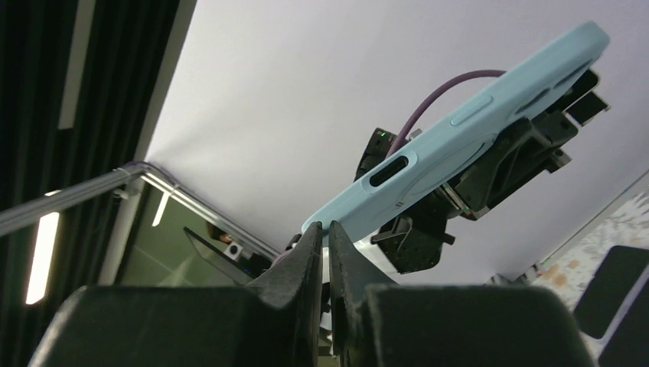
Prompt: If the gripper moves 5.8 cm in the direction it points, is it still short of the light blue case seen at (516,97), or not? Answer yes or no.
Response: No

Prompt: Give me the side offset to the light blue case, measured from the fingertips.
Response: 8.1 cm to the right.

